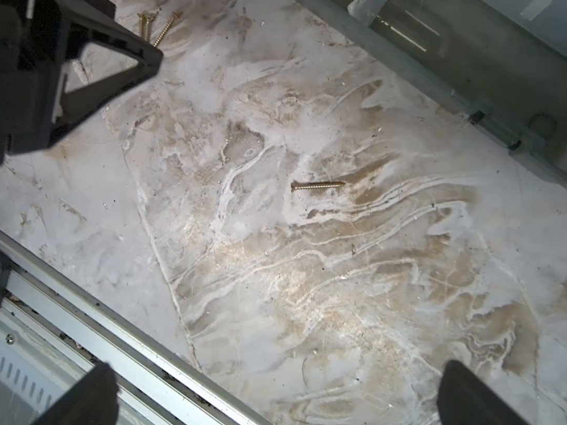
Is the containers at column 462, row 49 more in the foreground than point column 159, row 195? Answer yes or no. yes
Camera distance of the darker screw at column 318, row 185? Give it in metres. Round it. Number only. 0.26
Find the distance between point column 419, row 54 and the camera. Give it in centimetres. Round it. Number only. 23
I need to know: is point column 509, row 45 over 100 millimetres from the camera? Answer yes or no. yes
